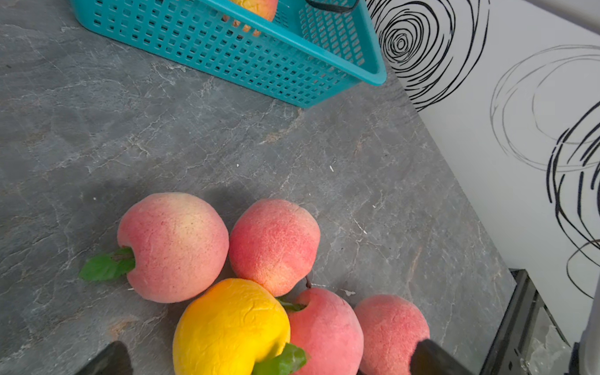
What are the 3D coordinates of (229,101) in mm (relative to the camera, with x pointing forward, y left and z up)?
(340, 84, 94)

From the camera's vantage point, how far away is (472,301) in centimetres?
49.6

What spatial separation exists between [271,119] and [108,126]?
0.608ft

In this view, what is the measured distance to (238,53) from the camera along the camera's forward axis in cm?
29.4

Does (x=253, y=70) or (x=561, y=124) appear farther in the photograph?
(x=561, y=124)

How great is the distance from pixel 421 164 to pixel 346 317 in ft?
1.333

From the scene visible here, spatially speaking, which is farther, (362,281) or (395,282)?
(395,282)

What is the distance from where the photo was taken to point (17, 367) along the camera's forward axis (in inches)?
6.28

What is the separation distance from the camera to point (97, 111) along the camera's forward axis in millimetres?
242

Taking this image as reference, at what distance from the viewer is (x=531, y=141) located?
1.961 ft

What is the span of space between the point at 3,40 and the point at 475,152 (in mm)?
749

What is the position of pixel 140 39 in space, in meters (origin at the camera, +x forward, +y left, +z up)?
(0.270, 0.155, 0.134)

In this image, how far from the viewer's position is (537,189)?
609mm

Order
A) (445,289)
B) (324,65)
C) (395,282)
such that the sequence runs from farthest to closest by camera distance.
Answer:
(445,289), (395,282), (324,65)

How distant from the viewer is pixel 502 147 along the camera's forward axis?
24.73 inches

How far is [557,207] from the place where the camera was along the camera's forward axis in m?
0.598

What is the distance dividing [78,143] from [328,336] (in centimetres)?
24.3

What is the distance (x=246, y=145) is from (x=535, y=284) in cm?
66.1

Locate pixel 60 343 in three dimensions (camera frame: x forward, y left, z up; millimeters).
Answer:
(175, 154, -94)

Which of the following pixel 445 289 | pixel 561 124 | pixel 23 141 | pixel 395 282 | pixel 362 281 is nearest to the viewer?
pixel 23 141

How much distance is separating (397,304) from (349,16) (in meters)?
0.344

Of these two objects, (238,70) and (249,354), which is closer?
(249,354)

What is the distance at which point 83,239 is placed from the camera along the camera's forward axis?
0.666 feet
